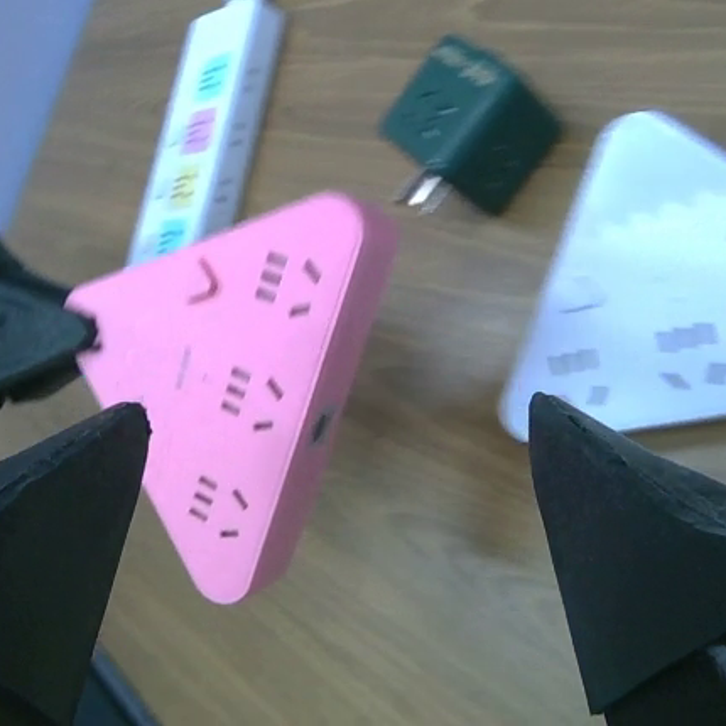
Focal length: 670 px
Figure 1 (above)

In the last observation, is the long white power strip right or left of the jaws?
left
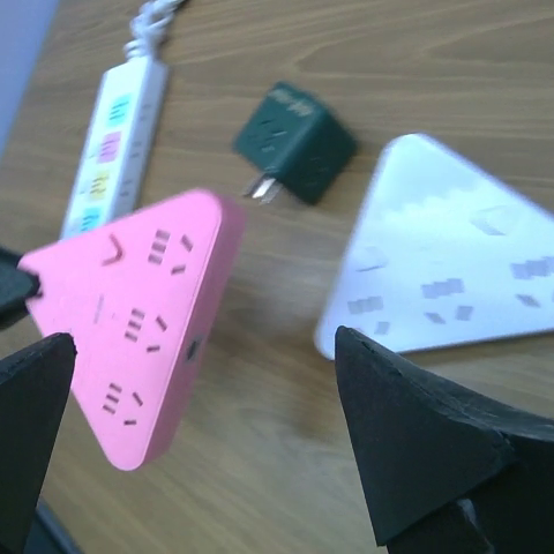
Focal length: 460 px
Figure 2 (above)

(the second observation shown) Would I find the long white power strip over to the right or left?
left
